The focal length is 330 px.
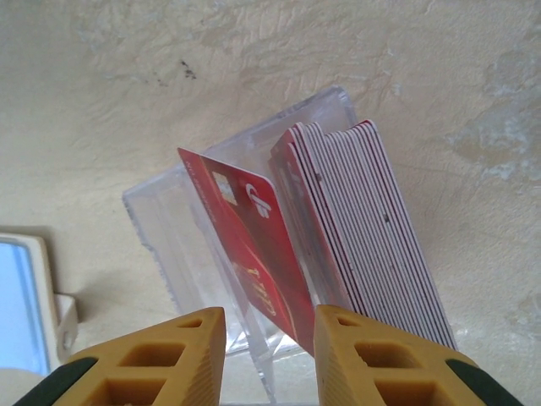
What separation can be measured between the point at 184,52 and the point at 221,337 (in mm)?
142

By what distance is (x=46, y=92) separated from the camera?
7.80 inches

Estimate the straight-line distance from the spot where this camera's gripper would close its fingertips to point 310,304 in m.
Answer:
0.01

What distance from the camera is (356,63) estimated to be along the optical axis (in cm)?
14.9

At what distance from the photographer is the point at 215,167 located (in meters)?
0.10

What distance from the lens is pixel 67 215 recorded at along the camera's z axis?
0.21 m

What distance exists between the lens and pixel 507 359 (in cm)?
15.3

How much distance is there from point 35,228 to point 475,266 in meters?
0.26

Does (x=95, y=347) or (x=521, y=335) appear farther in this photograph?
(x=521, y=335)

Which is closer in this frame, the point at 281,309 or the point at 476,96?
the point at 281,309

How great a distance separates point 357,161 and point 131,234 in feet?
0.53

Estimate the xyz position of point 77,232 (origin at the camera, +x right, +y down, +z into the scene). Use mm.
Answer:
(-121, 20, 210)

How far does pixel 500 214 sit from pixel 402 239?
0.09 m

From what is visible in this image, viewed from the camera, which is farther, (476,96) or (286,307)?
(476,96)

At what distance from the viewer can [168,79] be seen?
17.5cm

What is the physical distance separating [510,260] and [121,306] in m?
0.21

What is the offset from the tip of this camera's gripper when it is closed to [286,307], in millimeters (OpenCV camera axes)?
(5, 2, 18)

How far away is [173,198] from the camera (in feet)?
0.61

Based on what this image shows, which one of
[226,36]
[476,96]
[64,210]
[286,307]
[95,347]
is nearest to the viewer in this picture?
[95,347]

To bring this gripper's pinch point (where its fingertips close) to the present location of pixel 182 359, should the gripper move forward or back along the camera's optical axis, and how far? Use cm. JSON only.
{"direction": "back", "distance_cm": 2.9}

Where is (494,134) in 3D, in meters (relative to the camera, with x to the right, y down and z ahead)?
(0.095, -0.028, 0.139)

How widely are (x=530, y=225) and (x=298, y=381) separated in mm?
138

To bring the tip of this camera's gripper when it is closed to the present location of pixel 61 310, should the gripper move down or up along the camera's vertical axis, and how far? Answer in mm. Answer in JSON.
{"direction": "down", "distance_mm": 41}

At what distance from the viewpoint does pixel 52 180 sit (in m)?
0.21

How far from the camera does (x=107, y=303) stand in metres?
0.21

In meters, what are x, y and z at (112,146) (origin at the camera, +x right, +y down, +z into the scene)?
(-0.091, -0.031, 0.192)

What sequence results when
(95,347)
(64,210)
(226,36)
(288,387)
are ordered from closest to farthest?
1. (95,347)
2. (226,36)
3. (288,387)
4. (64,210)
